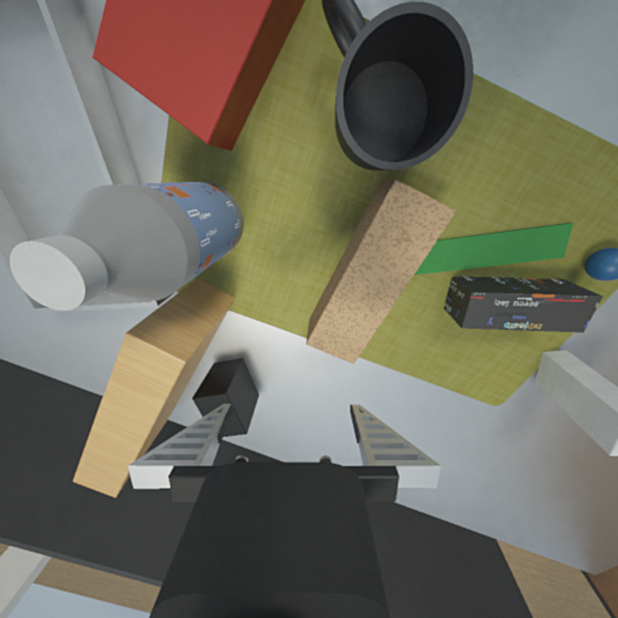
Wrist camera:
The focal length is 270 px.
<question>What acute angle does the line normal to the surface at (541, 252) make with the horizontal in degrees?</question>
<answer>90°.</answer>
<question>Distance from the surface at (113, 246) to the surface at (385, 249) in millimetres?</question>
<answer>175 mm.</answer>
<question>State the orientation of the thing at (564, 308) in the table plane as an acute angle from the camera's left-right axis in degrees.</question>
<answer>0°.</answer>
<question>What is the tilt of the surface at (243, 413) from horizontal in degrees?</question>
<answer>89°.</answer>
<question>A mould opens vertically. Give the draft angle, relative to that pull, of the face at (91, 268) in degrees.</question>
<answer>0°.</answer>
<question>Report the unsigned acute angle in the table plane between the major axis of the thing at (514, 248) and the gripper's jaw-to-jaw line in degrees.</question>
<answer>9°.</answer>
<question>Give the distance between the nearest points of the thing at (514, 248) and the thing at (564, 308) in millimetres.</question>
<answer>7 mm.</answer>
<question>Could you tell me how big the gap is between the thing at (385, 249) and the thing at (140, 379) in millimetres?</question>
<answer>86 mm.</answer>
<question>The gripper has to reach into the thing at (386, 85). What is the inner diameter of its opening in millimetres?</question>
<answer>69 mm.</answer>
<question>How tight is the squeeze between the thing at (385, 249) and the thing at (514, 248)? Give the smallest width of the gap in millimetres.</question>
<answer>6 mm.</answer>
